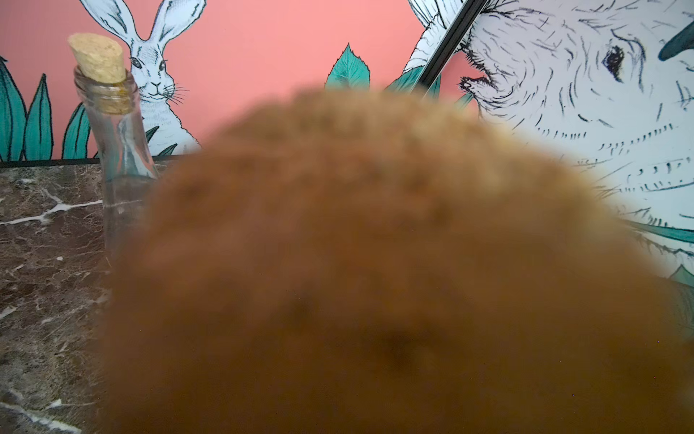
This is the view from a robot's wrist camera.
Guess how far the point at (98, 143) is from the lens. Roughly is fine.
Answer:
0.16 m
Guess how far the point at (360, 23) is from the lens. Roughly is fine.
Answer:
0.53 m
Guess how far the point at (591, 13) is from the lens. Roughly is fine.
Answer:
0.46 m
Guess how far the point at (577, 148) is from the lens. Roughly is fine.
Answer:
0.50 m
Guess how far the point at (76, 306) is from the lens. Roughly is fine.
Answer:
0.32 m
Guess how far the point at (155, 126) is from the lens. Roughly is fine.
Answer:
0.48 m
